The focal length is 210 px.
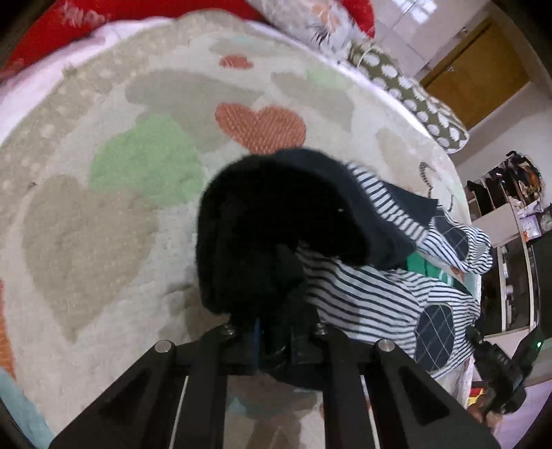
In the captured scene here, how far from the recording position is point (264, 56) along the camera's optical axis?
0.233 m

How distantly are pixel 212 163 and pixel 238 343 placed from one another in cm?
12.5

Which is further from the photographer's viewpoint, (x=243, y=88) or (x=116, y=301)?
(x=243, y=88)

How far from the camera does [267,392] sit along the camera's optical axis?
0.350 feet

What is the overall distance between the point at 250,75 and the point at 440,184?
36.6cm

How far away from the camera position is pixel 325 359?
0.065 meters

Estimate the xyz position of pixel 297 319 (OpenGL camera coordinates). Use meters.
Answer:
(0.010, -0.038, -0.087)

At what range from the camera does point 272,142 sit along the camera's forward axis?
0.587 feet

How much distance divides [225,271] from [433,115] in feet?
2.044

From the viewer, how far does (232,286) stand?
0.306ft

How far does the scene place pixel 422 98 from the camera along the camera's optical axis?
0.366 m

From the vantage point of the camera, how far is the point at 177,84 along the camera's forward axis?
0.166 m

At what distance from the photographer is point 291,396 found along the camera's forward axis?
11.0cm

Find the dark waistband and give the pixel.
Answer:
(276, 224)

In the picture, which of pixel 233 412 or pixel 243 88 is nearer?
pixel 233 412

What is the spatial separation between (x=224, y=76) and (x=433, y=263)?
13.06 inches

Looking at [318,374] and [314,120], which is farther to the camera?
[314,120]

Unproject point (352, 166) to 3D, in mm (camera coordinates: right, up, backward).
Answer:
(82, 69, -205)
